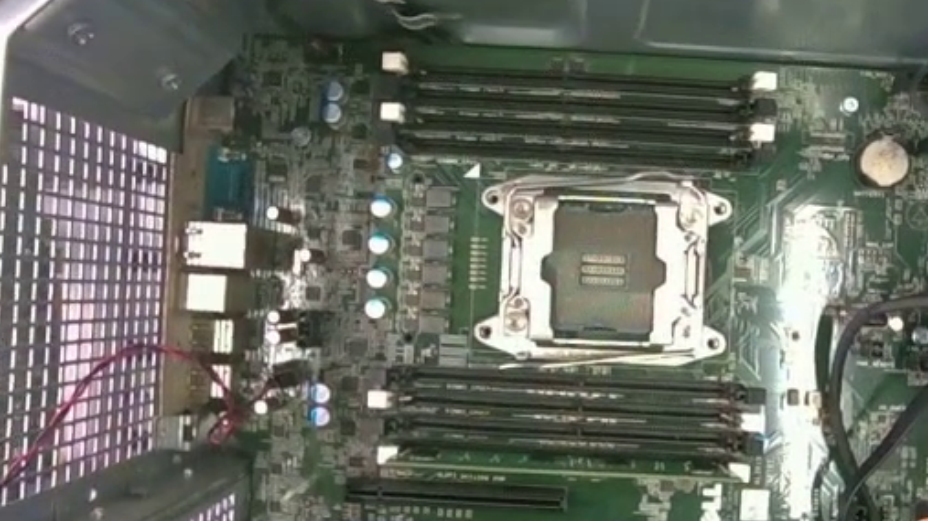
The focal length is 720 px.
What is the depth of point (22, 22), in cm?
16.9
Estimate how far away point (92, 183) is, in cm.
22.4
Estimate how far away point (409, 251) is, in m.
0.30
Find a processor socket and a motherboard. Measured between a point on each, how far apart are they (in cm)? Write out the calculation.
Processor socket: pixel (603, 262), depth: about 30.0 cm
Motherboard: pixel (546, 271), depth: about 29.9 cm
Difference across the image: about 2.4 cm
Depth difference = 30.0 - 29.9 = 0.1 cm
Total distance = sqrt(difference across the image^2 + depth difference^2) = sqrt(2.4^2 + 0.1^2) = 2.4 cm
